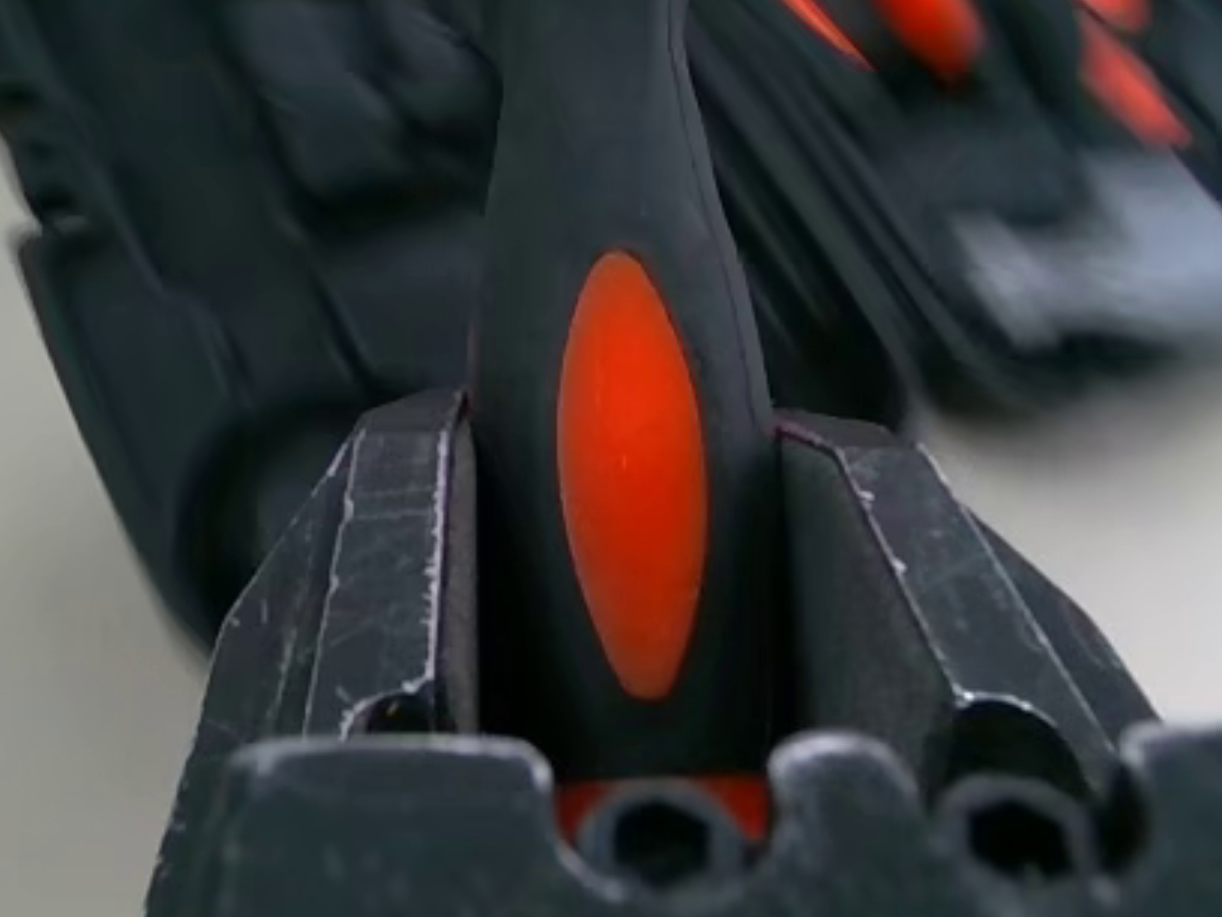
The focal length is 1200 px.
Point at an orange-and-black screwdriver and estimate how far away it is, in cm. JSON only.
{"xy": [600, 358], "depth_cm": 8.6}
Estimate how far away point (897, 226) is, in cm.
24.2
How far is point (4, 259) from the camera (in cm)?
24.4
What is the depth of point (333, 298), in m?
0.23
